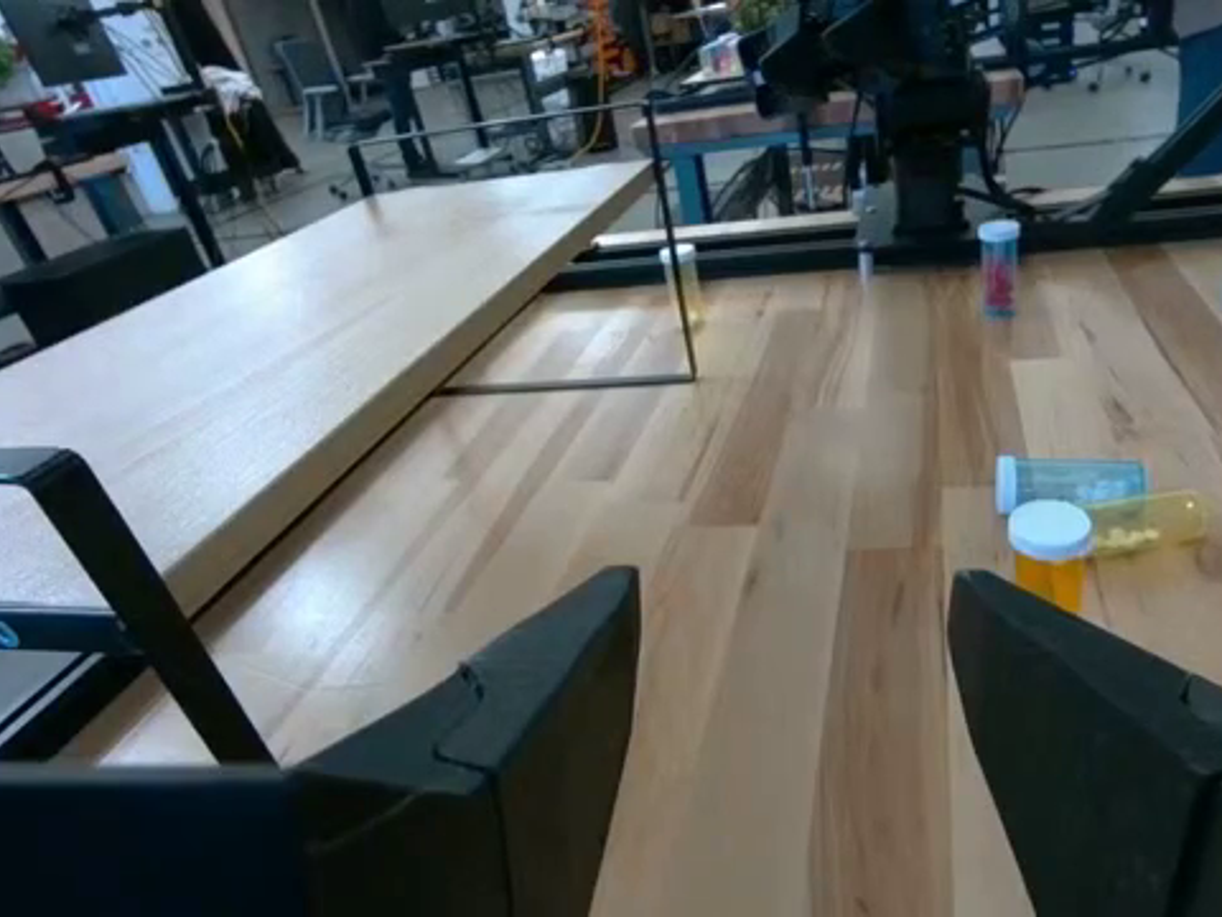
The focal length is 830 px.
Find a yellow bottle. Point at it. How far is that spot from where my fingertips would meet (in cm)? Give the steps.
Where the fingertips would meet: pixel (812, 609), depth ≈ 11.0 cm
Yellow bottle: pixel (1050, 526), depth ≈ 27.2 cm
Forward = object depth − fingertip depth = 27.2 − 11.0 = 16.2 cm
Right of the fingertips ≈ 9.4 cm
Down from the fingertips ≈ 0.1 cm
Distance = √(forward² + right² + down²) = √(16.2² + 9.4² + 0.1²) = 18.7 cm
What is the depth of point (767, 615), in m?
0.345
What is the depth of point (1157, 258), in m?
0.624
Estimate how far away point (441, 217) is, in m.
0.436
